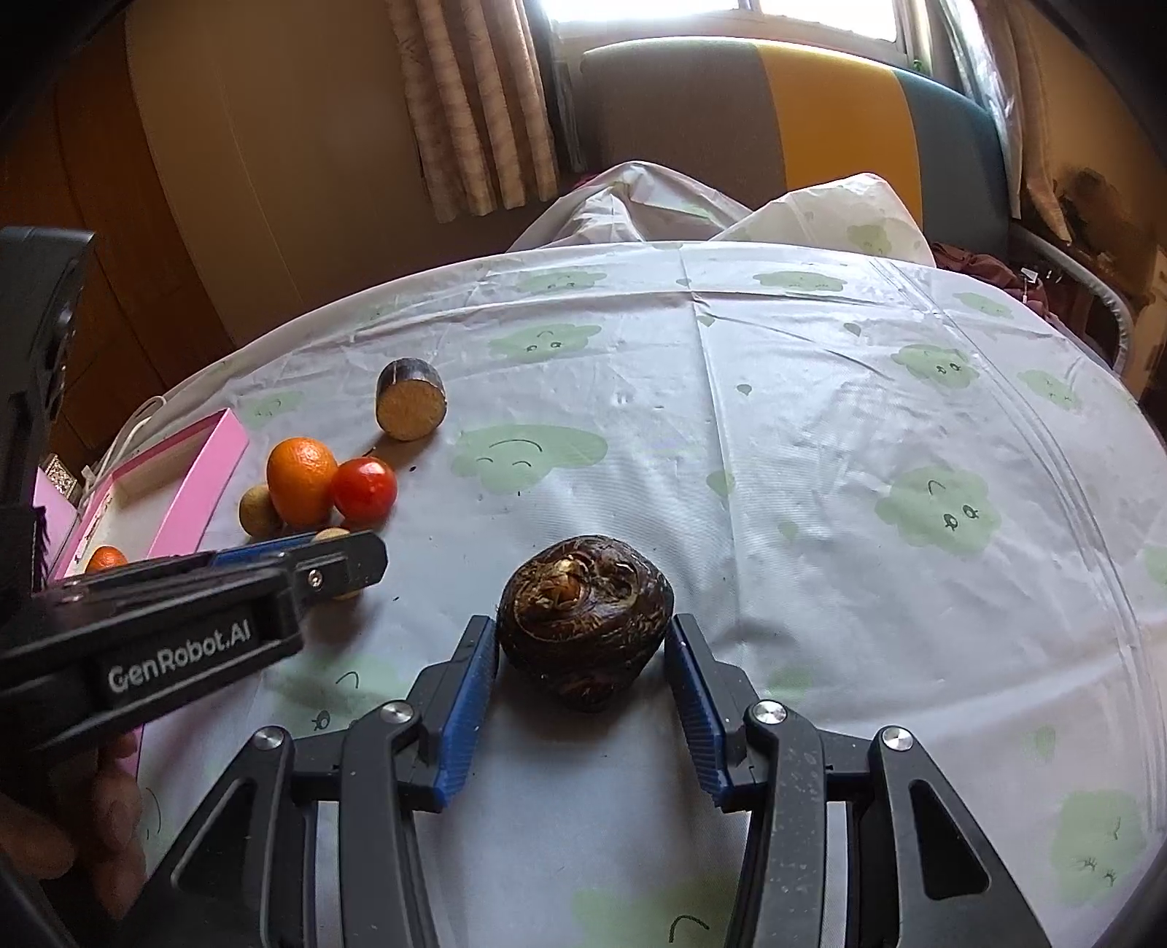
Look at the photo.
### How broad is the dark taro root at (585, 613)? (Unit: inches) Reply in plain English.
Best guess: 1.6 inches.

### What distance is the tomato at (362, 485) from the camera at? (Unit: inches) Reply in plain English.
It's about 6.6 inches away.

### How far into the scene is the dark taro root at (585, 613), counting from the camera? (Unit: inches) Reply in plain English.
Around 4.2 inches.

